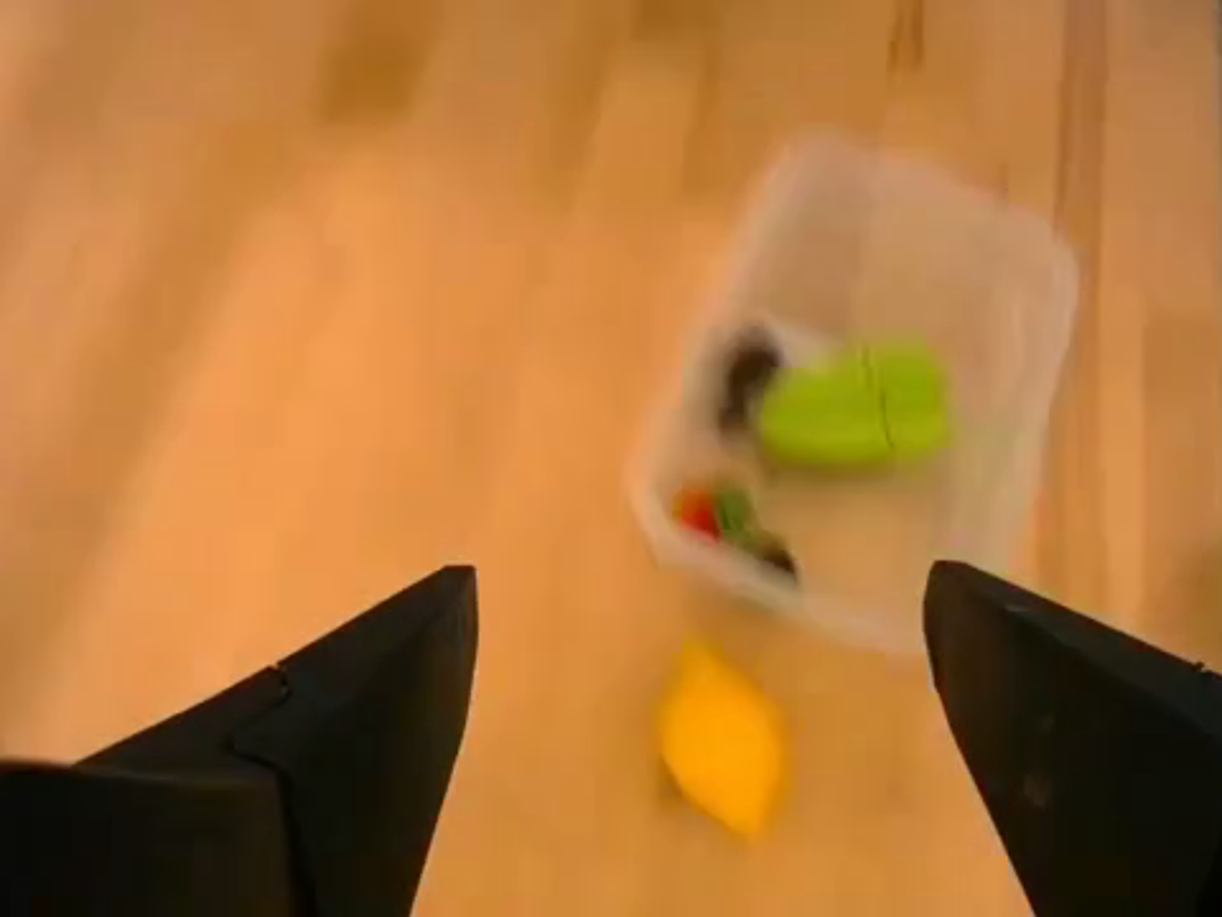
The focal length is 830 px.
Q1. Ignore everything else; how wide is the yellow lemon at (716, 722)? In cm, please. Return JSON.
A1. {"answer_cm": 4.8}

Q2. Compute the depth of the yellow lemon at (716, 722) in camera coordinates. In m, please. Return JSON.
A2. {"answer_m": 0.294}

